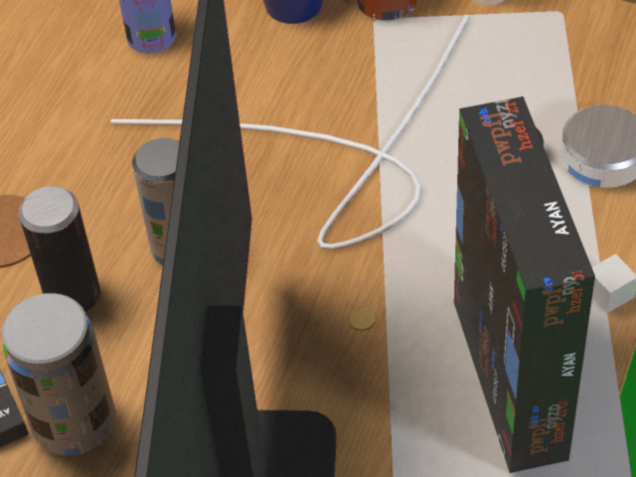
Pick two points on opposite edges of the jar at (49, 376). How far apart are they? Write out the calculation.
Actual size ≈ 7.3 cm
Edges: (16, 388), (101, 360)
Apparent size = sqrt((101 - 16)^2 + (388 - 360)^2) = 89 px
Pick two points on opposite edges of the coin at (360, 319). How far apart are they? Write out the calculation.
Actual size ≈ 2.3 cm
Edges: (349, 319), (374, 319)
Apparent size = 374 - 349 = 25 px
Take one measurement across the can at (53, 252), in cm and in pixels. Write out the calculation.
Actual size ≈ 5.1 cm
Edges: (32, 258), (88, 243)
Apparent size = sqrt((88 - 32)^2 + (258 - 243)^2) = 58 px
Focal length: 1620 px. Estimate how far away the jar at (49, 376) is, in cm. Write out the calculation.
Depth = focal length * actual size / apparent size = 1620 * 7.3 / 89 = 132.9 cm
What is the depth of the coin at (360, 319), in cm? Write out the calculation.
Depth = focal length * actual size / apparent size = 1620 * 2.3 / 25 = 149.0 cm
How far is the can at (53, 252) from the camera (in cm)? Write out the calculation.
Depth = focal length * actual size / apparent size = 1620 * 5.1 / 58 = 142.4 cm
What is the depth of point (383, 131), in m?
1.639
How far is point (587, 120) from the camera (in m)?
1.587
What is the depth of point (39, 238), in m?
1.419
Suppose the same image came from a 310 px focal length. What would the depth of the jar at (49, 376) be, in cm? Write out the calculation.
Depth = focal length * actual size / apparent size = 310 * 7.3 / 89 = 25.4 cm
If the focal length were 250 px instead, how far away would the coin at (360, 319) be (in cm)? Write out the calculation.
Depth = focal length * actual size / apparent size = 250 * 2.3 / 25 = 23.0 cm
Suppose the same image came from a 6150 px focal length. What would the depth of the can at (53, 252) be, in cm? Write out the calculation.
Depth = focal length * actual size / apparent size = 6150 * 5.1 / 58 = 540.8 cm
